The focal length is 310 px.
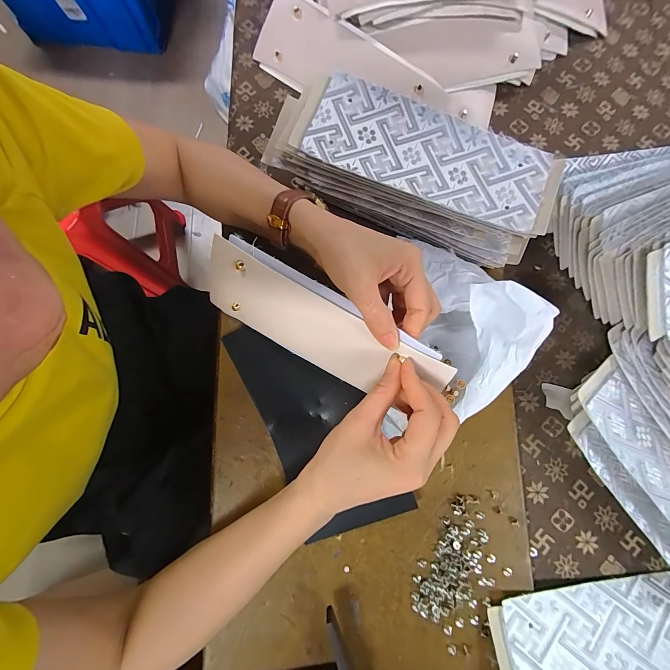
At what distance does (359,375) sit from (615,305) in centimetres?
28.9

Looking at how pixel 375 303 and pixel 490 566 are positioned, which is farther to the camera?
pixel 490 566

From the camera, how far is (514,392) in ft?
1.133

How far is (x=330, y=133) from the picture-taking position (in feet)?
0.962

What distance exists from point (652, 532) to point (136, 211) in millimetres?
1497

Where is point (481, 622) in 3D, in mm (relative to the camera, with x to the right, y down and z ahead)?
(139, 273, 299)

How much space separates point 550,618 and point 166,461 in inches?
18.18

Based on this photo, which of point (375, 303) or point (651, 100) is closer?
point (375, 303)

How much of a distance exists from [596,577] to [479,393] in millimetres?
230

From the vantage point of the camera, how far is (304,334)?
299 mm

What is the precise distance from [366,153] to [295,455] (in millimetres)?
301

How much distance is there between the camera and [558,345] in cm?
36.1

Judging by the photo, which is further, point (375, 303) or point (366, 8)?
point (366, 8)

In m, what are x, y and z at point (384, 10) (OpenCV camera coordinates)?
(0.056, -0.368, 0.357)

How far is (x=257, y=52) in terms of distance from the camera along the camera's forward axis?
401 millimetres

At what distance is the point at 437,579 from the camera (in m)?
0.305

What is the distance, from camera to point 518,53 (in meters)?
0.391

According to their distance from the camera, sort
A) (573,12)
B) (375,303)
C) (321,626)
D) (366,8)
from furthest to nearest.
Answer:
1. (573,12)
2. (366,8)
3. (321,626)
4. (375,303)

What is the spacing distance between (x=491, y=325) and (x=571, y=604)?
0.920 ft

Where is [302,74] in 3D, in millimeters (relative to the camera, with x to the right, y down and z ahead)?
(-40, -322, 389)

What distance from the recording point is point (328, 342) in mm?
289

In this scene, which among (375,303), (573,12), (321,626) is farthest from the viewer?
(573,12)

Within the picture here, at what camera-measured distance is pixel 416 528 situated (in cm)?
31.4
